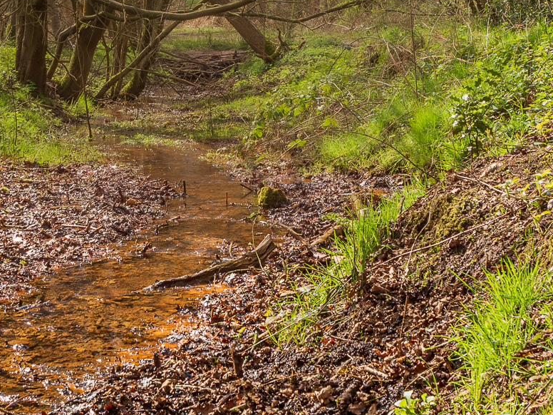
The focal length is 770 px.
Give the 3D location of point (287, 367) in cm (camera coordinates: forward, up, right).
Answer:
(392, -78, 5)

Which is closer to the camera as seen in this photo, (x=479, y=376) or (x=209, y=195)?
(x=479, y=376)

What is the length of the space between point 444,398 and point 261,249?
302 centimetres

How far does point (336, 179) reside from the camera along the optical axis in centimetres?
893

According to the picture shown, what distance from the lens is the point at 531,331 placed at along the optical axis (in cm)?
316

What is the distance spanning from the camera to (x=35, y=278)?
5756mm

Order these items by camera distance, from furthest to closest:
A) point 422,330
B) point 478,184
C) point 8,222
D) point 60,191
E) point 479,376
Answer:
point 60,191 → point 8,222 → point 478,184 → point 422,330 → point 479,376

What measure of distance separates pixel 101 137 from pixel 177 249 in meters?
6.74

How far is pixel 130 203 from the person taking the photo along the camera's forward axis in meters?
8.28

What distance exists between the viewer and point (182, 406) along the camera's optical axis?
3698mm

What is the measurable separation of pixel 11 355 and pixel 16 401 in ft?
1.93

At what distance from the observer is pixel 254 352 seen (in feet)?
13.7

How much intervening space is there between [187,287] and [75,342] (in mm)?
1167

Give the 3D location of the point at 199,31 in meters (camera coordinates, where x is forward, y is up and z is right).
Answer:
(27.29, 6.38, -2.80)

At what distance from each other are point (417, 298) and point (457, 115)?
9.30 ft

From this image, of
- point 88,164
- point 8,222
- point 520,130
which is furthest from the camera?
point 88,164

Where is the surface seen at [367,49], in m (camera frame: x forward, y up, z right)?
(12.72, 2.65, 1.51)

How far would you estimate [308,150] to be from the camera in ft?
34.2

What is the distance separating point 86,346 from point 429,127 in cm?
457

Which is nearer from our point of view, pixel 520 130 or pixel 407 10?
pixel 520 130

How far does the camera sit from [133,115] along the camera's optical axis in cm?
1593

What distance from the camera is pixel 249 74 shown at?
19.3 m
